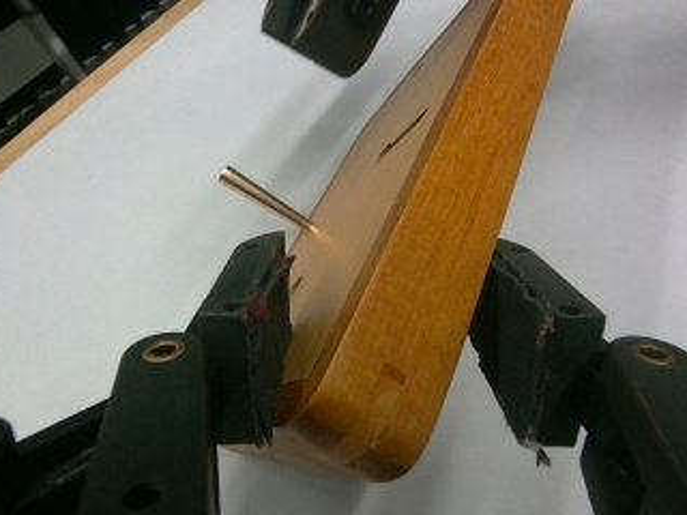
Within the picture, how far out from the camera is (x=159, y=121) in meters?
0.34

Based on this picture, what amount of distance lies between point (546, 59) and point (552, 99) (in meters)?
0.15

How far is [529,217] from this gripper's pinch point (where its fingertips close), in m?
0.11

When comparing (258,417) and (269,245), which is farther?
(269,245)

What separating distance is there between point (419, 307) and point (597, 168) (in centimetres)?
17.4

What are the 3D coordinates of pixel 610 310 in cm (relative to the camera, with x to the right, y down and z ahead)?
(9.5, 1.9, 16.5)

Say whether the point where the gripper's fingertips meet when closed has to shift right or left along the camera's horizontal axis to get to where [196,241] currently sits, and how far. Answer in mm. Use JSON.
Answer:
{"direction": "left", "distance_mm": 86}

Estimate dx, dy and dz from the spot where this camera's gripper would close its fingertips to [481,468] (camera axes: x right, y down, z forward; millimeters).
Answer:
(35, 64, 33)

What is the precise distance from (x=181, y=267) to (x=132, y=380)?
181 millimetres

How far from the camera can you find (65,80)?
1.52m

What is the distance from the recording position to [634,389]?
0.06 m

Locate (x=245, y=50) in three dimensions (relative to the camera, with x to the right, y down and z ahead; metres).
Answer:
(-0.078, -0.165, 0.370)

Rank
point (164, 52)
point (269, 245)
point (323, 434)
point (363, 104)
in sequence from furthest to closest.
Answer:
point (164, 52)
point (363, 104)
point (269, 245)
point (323, 434)

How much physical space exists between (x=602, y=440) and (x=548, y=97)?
0.22 meters

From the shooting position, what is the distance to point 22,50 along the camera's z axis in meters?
1.38

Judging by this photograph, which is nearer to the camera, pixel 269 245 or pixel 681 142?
pixel 269 245

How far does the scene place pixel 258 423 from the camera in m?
0.07

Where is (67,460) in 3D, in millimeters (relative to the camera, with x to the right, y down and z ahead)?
(-37, 27, 62)

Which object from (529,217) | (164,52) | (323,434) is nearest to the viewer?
(323,434)

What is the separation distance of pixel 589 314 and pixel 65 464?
7.7 cm

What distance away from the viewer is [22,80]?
4.620ft

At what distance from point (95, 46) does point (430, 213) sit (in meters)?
1.98

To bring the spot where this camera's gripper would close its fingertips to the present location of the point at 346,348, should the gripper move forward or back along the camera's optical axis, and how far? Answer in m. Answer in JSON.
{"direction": "back", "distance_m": 0.044}

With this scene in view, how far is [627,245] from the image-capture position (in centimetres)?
17.9

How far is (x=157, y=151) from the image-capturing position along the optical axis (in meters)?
0.31

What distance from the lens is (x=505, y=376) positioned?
0.282 ft

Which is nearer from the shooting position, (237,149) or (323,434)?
(323,434)
